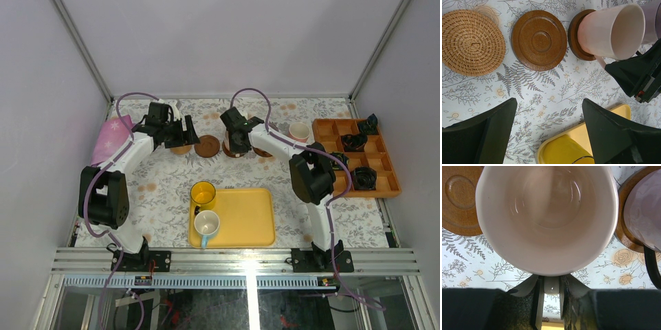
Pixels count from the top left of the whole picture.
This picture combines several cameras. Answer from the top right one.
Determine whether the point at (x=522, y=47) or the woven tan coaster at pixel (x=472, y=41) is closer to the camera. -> The woven tan coaster at pixel (x=472, y=41) is nearer the lens.
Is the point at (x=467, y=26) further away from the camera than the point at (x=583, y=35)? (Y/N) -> N.
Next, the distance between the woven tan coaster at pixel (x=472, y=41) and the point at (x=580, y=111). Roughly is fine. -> Looks like 27 cm.
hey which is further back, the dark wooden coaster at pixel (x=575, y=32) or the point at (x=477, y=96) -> That would be the dark wooden coaster at pixel (x=575, y=32).
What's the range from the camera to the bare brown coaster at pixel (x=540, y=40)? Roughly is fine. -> That's 25 cm.
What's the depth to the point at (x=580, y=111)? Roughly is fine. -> I'd estimate 33 cm.
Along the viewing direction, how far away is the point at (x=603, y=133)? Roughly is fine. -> 9 cm from the camera.
